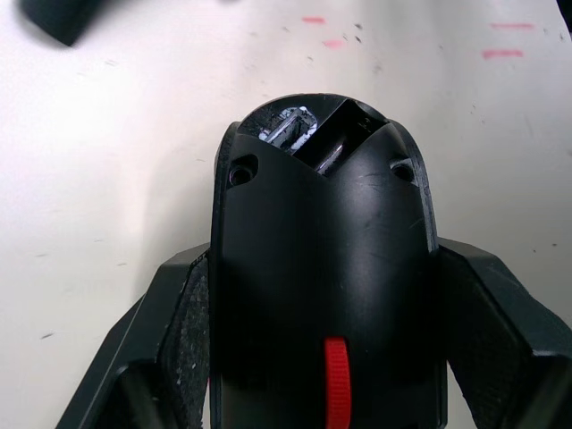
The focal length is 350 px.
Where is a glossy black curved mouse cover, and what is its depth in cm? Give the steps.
Pixel: (324, 243)
Edge pixels: (210, 264), (430, 261)
Span in pixels = sqrt((430 - 210)**2 + (264 - 261)**2) = 220 px
Physical span ~ 5.2 cm
Depth = focal length * physical span / span in pixels = 350 * 5.2 / 220 = 8.3 cm
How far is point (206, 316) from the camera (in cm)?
7.9
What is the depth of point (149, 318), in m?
0.060
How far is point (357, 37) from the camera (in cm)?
18.5
